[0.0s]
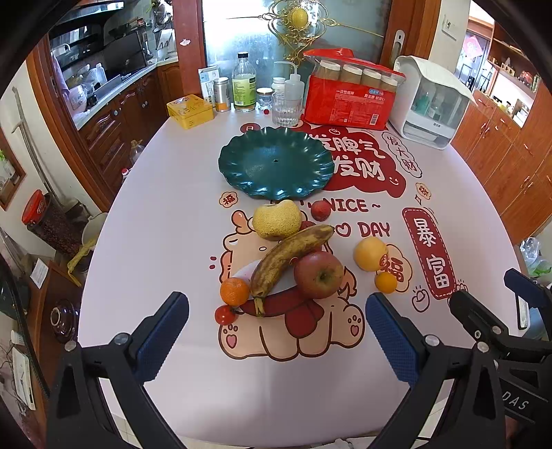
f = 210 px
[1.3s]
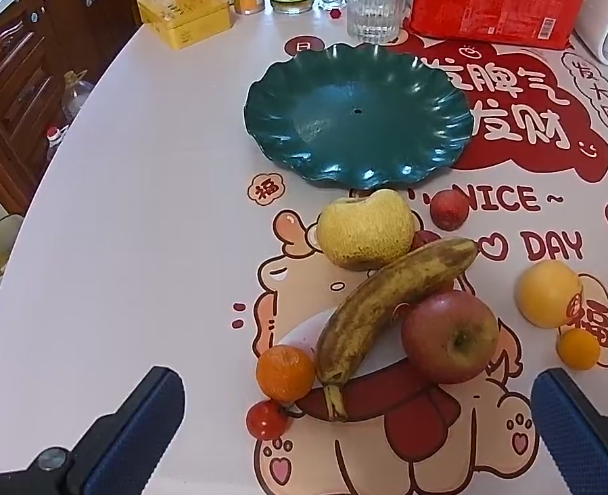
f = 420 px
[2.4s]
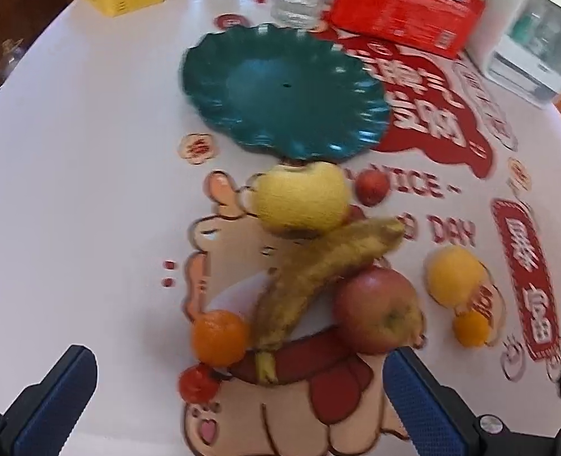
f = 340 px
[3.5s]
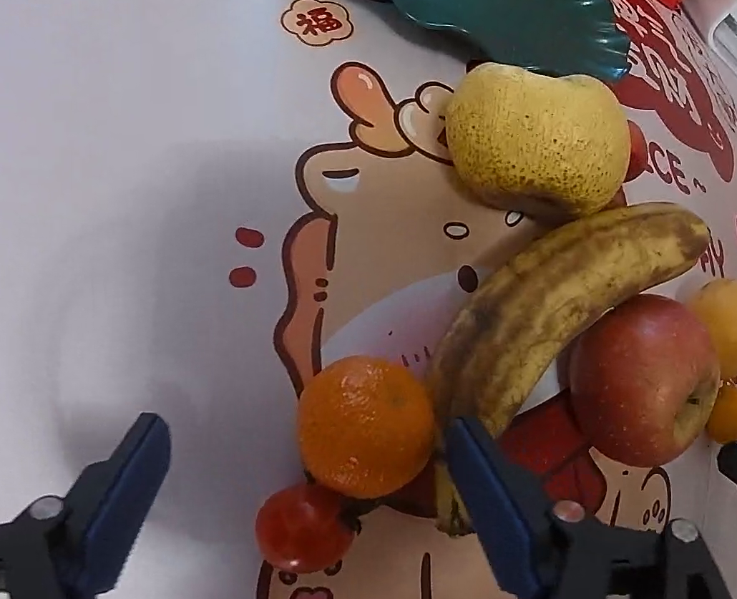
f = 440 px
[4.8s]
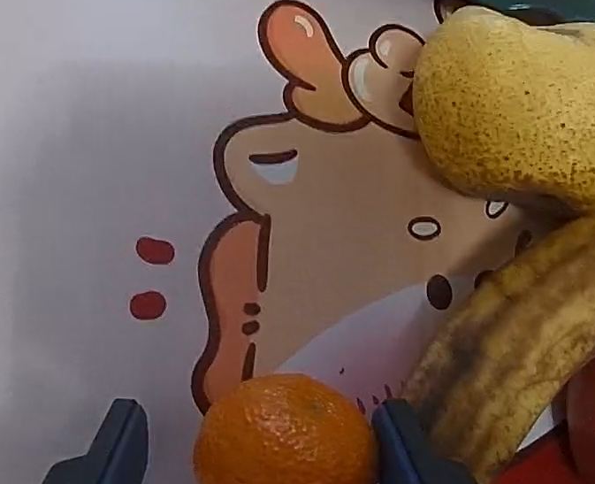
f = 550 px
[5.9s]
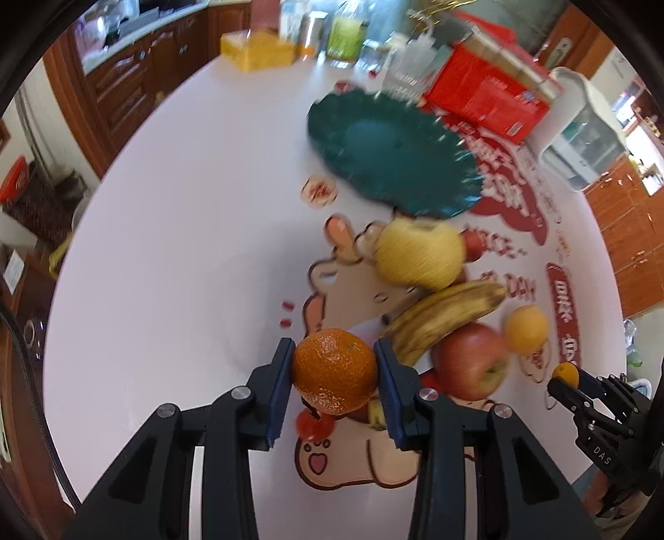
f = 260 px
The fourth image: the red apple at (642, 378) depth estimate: 12.5 centimeters
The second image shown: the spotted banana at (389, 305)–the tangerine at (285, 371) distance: 8.3 centimeters
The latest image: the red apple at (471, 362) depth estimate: 15.9 centimeters
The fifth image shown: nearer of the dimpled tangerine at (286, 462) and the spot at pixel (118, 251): the dimpled tangerine at (286, 462)
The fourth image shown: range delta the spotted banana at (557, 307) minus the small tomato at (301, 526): 2.4 centimeters
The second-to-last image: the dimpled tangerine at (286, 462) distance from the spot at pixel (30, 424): 6.9 centimeters
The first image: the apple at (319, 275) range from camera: 26.0 centimeters
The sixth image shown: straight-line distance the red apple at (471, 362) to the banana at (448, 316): 3.9 centimeters
